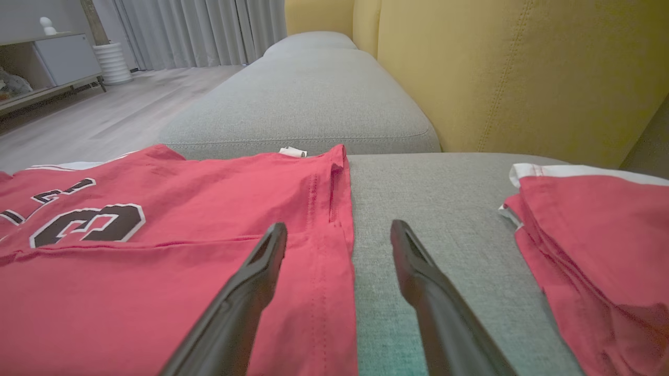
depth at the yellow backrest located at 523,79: 35 centimeters.
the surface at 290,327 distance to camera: 11 centimeters.
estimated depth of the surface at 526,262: 16 centimeters.
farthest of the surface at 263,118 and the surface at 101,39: The surface at 101,39.
